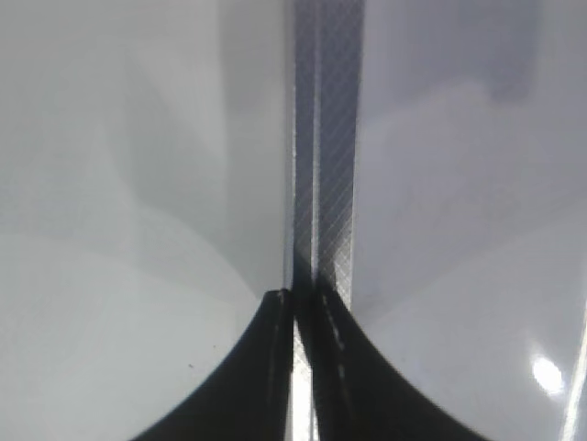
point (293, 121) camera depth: 0.105 m
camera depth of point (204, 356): 0.132 m
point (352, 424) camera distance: 0.063 m
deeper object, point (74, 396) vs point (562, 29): Point (74, 396)
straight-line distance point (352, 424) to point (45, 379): 0.105 m
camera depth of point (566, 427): 0.143 m
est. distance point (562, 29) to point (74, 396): 0.160 m
